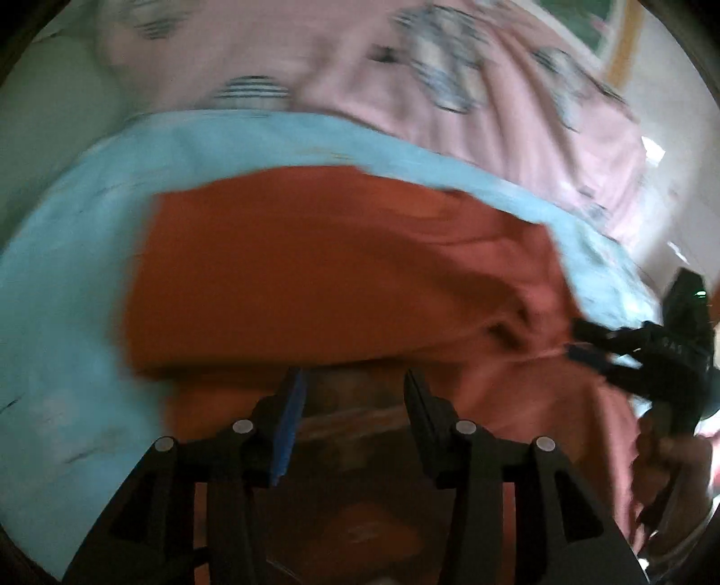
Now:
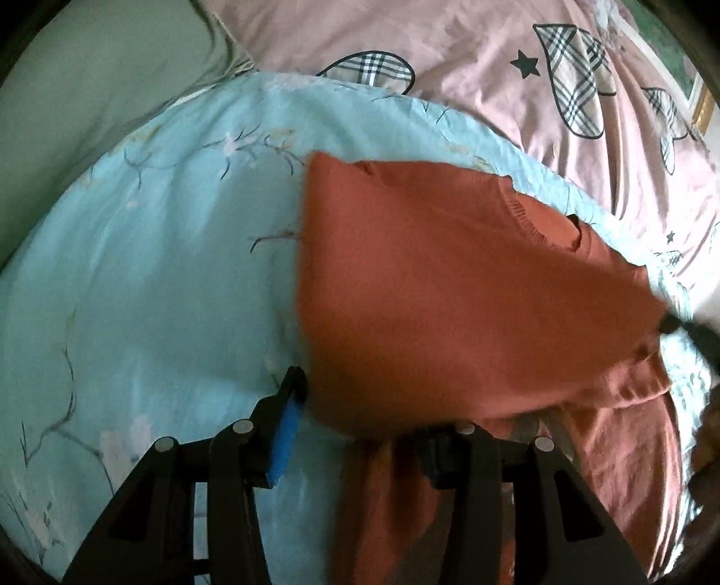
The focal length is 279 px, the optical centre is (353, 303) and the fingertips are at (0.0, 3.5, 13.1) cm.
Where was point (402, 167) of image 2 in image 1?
[244, 178]
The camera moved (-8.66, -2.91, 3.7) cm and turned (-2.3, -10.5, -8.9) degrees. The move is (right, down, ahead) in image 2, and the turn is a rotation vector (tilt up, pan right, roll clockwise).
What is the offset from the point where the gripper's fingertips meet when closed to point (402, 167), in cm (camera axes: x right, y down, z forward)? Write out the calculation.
Same point in image 1: (244, 178)
Lens distortion: too large to triangulate
Depth by eye ≈ 22.2 cm
Right of the camera ≈ 4.3 cm
Down from the camera ≈ -11.9 cm
Offset = (right, down, depth) − fingertips = (4.3, -11.9, 22.2) − (0.0, 3.5, 13.1) = (4.3, -15.4, 9.1) cm
Between the fingers? no
